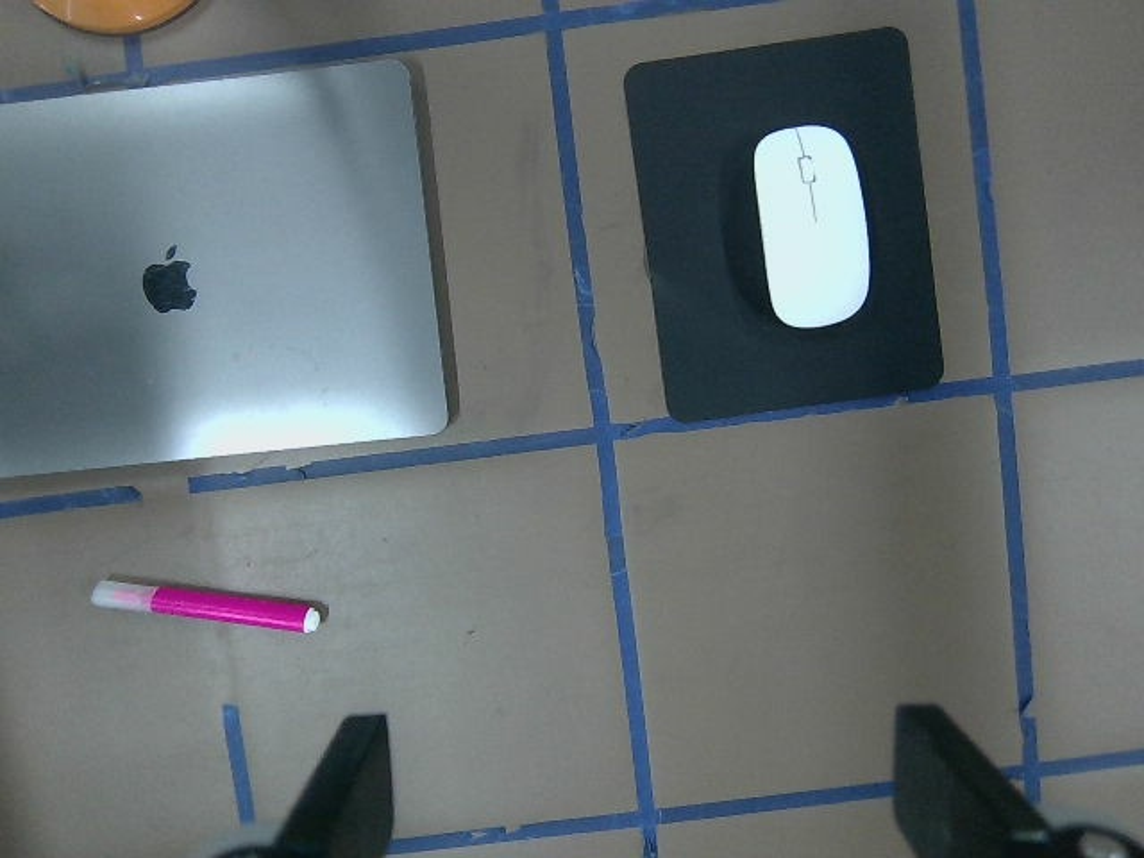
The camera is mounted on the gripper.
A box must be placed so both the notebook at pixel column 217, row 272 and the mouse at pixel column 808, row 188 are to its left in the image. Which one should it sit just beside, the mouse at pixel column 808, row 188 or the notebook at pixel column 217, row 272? The mouse
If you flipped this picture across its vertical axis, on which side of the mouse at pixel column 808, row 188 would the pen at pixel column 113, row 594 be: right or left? Right
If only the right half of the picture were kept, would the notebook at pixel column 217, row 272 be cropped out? Yes
